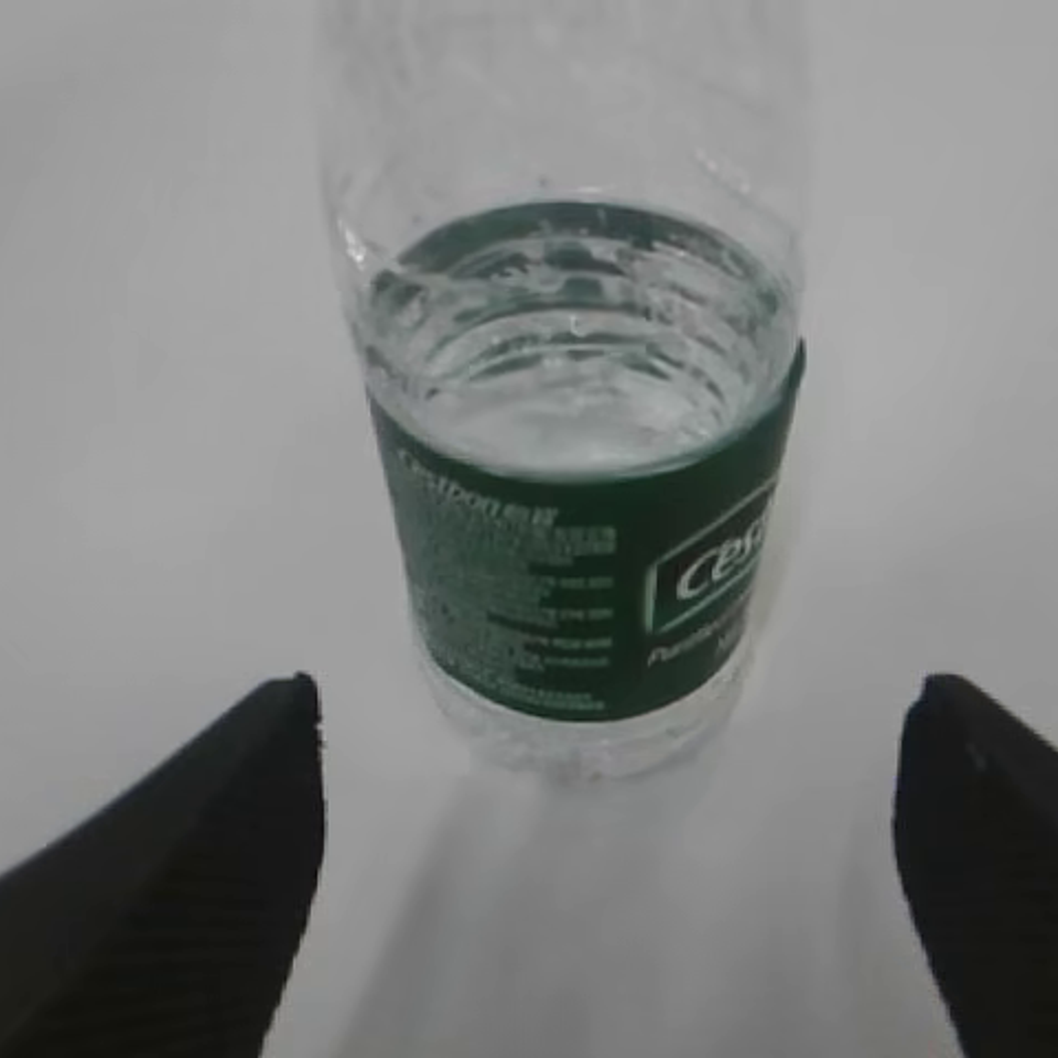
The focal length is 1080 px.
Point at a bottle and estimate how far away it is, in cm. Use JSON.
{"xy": [574, 501], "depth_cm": 13.1}
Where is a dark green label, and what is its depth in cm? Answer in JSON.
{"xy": [578, 600], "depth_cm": 14.5}
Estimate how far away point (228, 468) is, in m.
0.238
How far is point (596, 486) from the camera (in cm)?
12.9
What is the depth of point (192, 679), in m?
0.201
